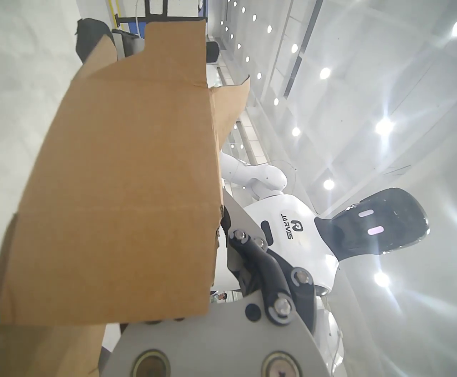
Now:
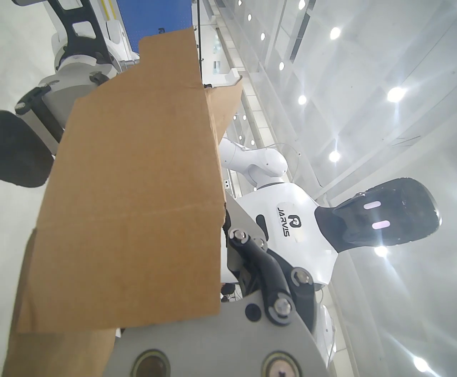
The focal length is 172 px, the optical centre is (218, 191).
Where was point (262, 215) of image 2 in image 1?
[266, 221]
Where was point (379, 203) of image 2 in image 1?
[372, 211]
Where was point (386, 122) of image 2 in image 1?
[376, 152]
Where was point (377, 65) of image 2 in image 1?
[364, 101]
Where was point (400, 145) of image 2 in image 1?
[391, 173]
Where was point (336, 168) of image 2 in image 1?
[331, 196]
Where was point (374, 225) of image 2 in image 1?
[369, 231]
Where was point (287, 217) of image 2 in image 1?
[290, 222]
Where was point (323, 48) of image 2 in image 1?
[314, 87]
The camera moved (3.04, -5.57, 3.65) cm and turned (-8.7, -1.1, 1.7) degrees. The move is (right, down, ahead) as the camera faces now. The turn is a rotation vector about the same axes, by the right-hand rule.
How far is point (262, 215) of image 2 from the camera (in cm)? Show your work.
Match in image 1: (266, 221)
Lens distortion: small
Corrected for the turn = (266, 221) rotated by (8.7, 1.1, -1.7) degrees = (269, 193)
Disparity in y = 193 - 215 = -22 px
Pixels from centre = 193 - 191 = 2 px
Depth = (focal length · move down - pixels from centre · move ahead) / disparity = (172 · (-5.57) - 2 · 3.65) / (-22) = (-958.04 - 7.3) / (-22) = -965.34 / (-22) = 43.9 cm
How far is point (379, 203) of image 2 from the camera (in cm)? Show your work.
Match in image 1: (372, 211)
Lens distortion: too large to triangulate
Depth ≈ 40.9 cm
